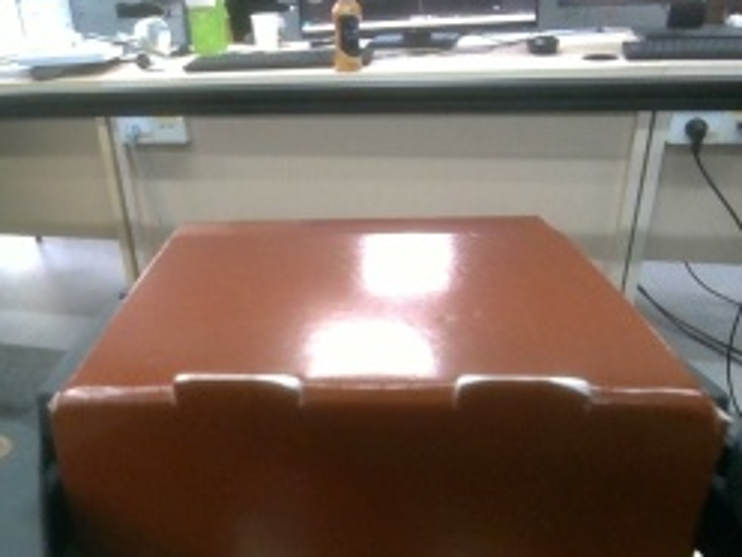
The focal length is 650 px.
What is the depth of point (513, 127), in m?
1.32
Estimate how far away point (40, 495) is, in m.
0.07
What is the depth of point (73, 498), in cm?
7.2
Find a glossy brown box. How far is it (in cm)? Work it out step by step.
Position in the image: (387, 429)
Edges: (55, 426), (722, 426)
Size in pixels = 722 − 55 = 667 px
Actual size ≈ 6.9 cm
Distance from the camera = focal length × actual size / size in pixels = 650 × 6.9 / 667 = 6.7 cm
